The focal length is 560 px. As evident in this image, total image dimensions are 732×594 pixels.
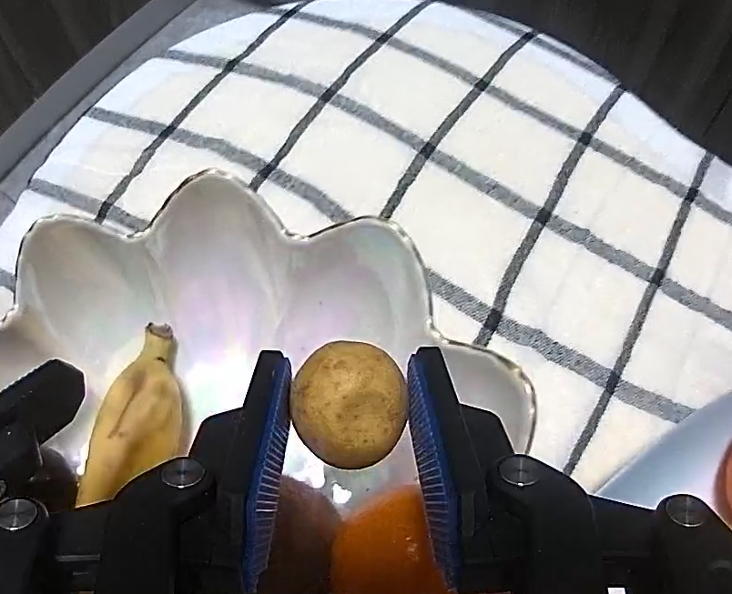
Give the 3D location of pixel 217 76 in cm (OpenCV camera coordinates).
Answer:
(-8.1, -11.8, 28.0)

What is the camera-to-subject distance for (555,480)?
3.15 inches

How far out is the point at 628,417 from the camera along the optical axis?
0.666 feet

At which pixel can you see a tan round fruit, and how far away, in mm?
[349, 404], 115 mm

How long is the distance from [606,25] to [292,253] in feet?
2.202

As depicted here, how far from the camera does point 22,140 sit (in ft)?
2.723

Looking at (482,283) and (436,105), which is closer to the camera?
(482,283)

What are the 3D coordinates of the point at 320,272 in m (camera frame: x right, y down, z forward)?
(-0.015, -0.008, 0.185)

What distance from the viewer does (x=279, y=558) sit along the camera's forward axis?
0.455ft

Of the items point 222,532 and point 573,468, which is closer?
point 222,532

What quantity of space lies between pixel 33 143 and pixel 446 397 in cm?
101.7

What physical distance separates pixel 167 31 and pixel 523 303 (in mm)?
1033

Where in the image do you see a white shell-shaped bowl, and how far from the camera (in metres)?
(212, 267), 0.193 metres

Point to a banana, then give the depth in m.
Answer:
(135, 427), 0.173 m

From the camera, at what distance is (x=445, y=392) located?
4.14 inches

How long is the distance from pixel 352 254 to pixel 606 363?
0.116 metres

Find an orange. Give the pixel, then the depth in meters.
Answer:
(399, 558), 0.125 meters

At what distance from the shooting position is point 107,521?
0.231ft

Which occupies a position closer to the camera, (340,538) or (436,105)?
(340,538)

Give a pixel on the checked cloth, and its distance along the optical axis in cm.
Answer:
(522, 176), 25.0 cm

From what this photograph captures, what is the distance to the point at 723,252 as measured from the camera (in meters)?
0.229

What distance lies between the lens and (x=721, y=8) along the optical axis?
1.691 ft
